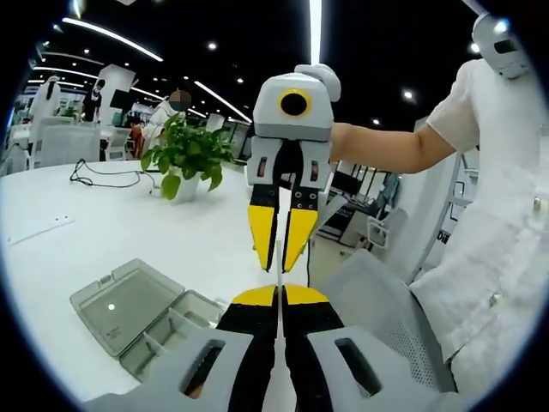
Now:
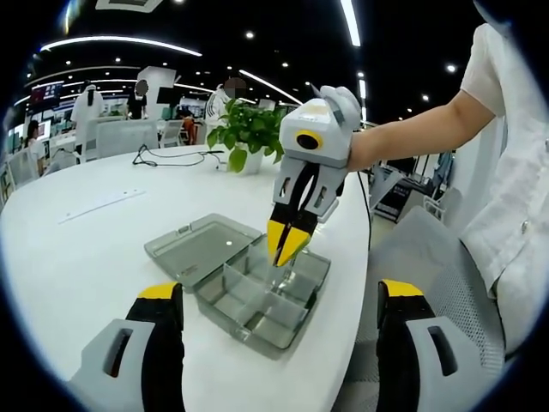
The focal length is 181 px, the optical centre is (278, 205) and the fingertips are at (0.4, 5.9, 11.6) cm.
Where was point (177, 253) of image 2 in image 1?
[102, 309]
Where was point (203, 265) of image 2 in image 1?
[126, 329]
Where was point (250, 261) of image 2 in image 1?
[173, 322]
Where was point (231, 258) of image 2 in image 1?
[150, 324]
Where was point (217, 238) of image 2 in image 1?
[140, 290]
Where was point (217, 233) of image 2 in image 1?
[141, 284]
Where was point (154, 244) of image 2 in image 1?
[79, 295]
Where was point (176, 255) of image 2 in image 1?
[100, 311]
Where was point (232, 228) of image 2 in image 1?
[155, 279]
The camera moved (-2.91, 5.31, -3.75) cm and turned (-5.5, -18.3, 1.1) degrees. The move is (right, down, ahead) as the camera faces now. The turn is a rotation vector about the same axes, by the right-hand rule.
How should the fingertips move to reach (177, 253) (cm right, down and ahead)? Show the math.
In image 1: (102, 309)
Lens distortion: too large to triangulate
Depth by eye ~ 22.7 cm
Right of the camera ~ -14.6 cm
Down from the camera ~ 7.0 cm
From the fingertips = (right, down, depth) - fingertips = (-14.6, 7.0, 22.7) - (0.4, 5.9, 11.6) = (-15.0, 1.1, 11.1) cm
Between the fingers? no
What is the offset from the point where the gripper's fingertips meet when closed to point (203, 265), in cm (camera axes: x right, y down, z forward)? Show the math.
In image 1: (126, 329)
Lens distortion: too large to triangulate
Depth by eye ~ 22.0 cm
Right of the camera ~ -10.1 cm
Down from the camera ~ 8.1 cm
From the fingertips = (right, down, depth) - fingertips = (-10.1, 8.1, 22.0) - (0.4, 5.9, 11.6) = (-10.5, 2.2, 10.4) cm
Between the fingers? no
